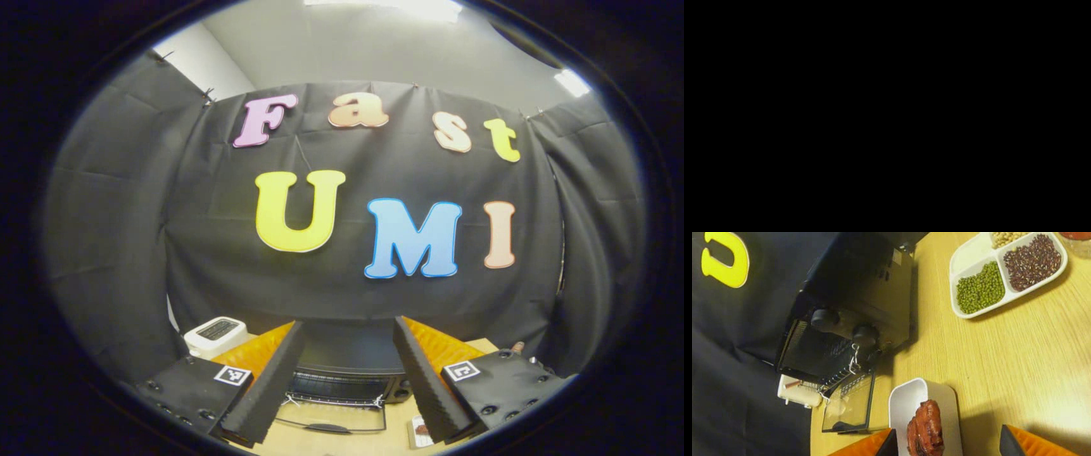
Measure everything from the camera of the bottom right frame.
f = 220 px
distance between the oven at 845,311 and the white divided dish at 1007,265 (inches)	8.1
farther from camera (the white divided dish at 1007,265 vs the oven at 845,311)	oven
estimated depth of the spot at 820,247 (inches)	19.1
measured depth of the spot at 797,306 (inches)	10.4
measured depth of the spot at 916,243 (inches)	18.2
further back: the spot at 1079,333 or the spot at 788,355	spot at 788,355
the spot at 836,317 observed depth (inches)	10.7
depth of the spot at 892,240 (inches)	18.1
